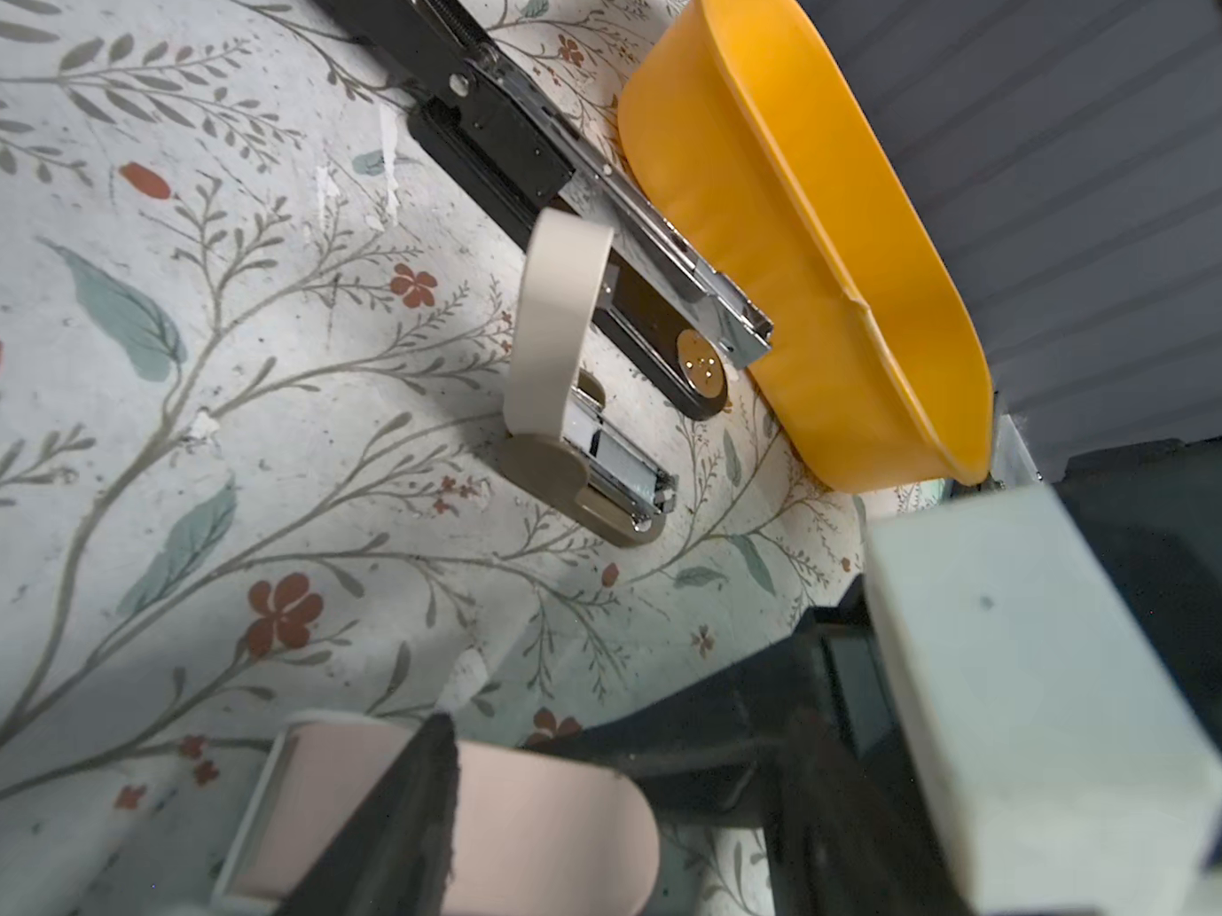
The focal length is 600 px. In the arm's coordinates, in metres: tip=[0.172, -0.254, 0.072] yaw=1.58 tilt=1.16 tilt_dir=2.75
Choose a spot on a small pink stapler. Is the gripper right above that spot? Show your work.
Small pink stapler: at (550, 824)
Where the gripper would land: (614, 751)
Error right in the image: about 0.003 m
Error up in the image: about -0.010 m
Image right, in the arm's axes = (cos(yaw), sin(yaw)) = (cos(1.58), sin(1.58)) = (-0.009, 1.000)
Image up, in the arm's axes = (-sin(yaw), cos(yaw)) = (-1.000, -0.009)
Move = error right * image right + error up * image up = 0.003 * (-0.009, 1.000) + (-0.010) * (-1.000, -0.009) = (0.010, 0.003) m
Goal = tip + move = (0.172, -0.254) + (0.010, 0.003) = (0.182, -0.251) m
Length of the move = sqrt(0.010^2 + 0.003^2) = 0.010 m
Lined up (within 0.02 m)? 0.010 < 0.02, so yes
